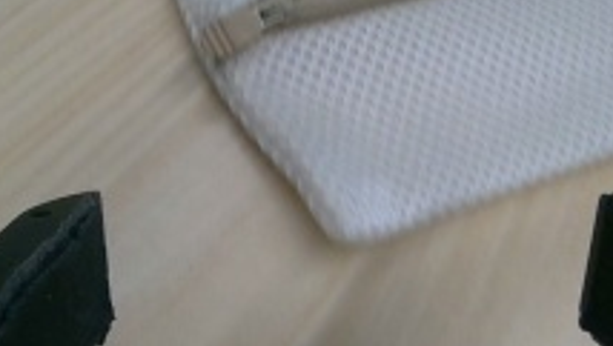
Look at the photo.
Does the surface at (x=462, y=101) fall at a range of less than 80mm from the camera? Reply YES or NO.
NO
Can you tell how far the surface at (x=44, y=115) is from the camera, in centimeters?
16.5cm
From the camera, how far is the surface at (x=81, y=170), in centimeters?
15.8cm
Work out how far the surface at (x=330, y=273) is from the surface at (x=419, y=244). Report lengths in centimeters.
2.5cm
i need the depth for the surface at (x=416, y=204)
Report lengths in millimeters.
157mm
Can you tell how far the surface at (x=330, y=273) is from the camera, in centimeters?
15.3cm
